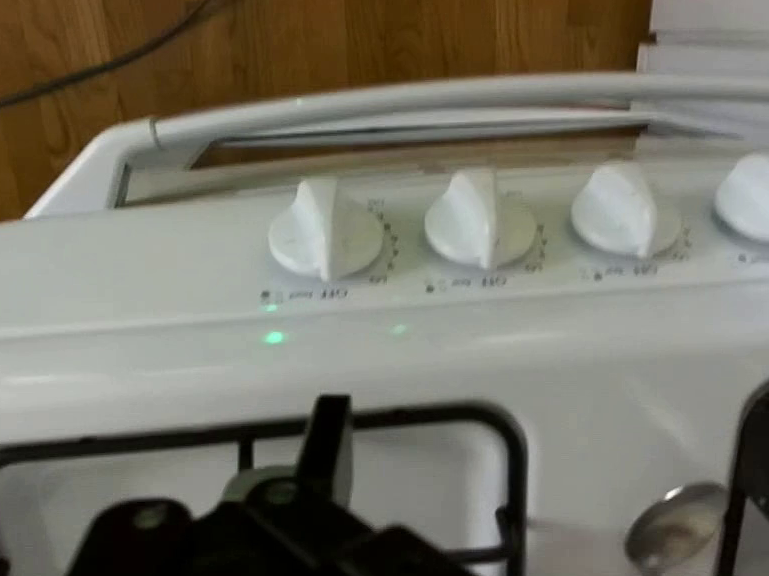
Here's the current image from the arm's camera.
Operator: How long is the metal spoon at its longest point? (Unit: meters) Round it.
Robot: 0.05 m
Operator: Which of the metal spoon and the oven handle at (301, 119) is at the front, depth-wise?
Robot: the metal spoon
